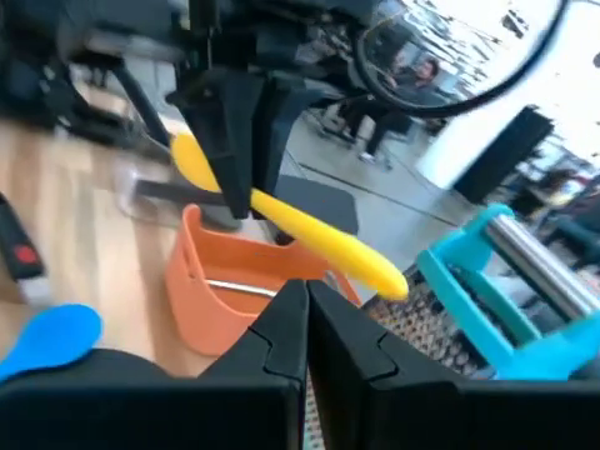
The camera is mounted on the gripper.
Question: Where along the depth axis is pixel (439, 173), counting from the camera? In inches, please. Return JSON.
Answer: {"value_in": 229.8}

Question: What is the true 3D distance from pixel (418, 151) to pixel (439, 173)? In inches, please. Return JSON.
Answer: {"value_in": 17.9}

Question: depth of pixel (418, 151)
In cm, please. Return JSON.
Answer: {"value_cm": 603.9}

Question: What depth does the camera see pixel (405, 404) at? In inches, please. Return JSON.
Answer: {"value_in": 1.9}

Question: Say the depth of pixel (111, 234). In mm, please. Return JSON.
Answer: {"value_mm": 426}

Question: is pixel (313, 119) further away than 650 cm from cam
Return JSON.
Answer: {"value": false}

